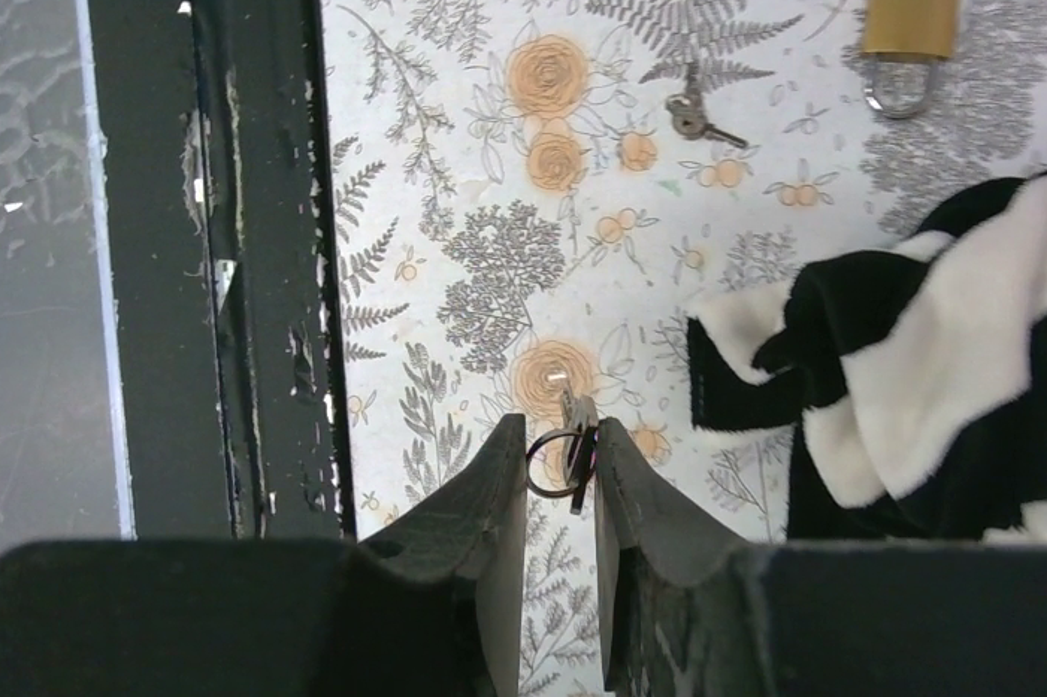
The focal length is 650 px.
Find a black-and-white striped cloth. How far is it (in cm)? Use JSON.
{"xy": [971, 355], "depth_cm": 22.1}
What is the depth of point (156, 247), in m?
0.34
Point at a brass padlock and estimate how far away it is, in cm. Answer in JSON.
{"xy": [910, 24], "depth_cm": 27.6}
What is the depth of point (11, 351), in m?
0.35
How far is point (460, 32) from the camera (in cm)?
31.6
